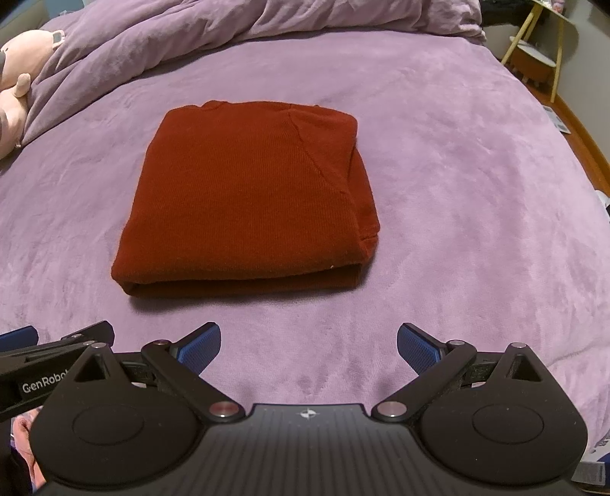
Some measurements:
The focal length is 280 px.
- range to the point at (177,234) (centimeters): 21.3
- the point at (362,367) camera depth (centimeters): 20.6
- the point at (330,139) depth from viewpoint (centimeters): 26.3
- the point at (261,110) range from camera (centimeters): 31.1
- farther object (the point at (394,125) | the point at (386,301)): point at (394,125)
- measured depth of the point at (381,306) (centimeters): 22.7
